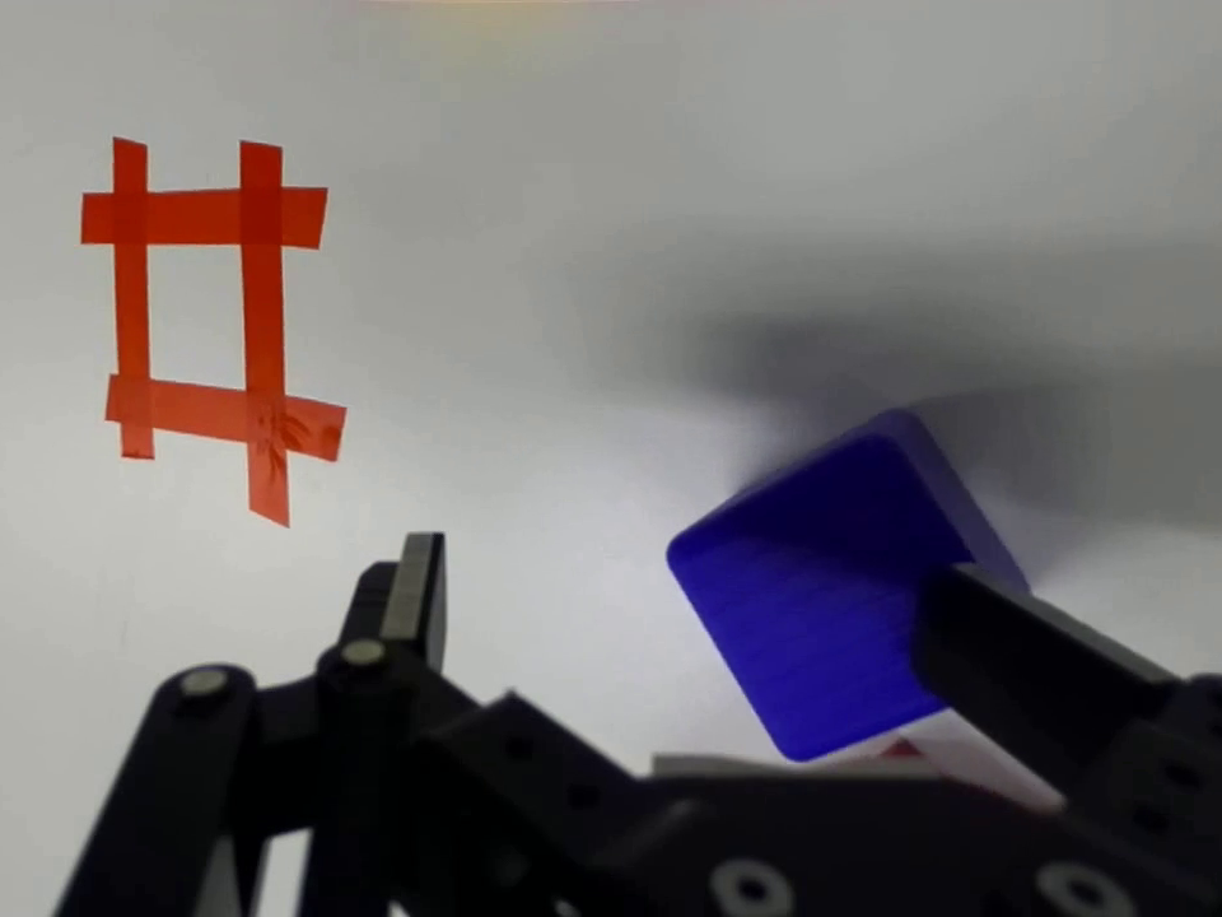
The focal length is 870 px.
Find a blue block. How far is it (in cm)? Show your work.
Pixel: (802, 564)
Endpoints: (785, 469), (931, 713)
Size in pixels = sqrt((931 - 785)**2 + (713 - 469)**2) = 284 px
Actual size ~ 5.0 cm
Distance = focal length * actual size / size in pixels = 870 * 5.0 / 284 = 15.3 cm
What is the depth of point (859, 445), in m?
0.157
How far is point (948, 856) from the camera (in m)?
0.076
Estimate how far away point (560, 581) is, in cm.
24.7
